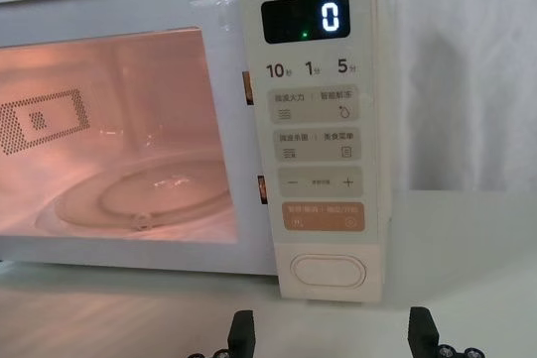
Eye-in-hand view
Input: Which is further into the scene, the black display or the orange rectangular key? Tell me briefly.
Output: The orange rectangular key, by depth.
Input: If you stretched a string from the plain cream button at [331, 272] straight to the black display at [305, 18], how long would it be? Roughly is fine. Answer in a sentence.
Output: I get 177mm.
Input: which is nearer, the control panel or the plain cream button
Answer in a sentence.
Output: I'd say the control panel.
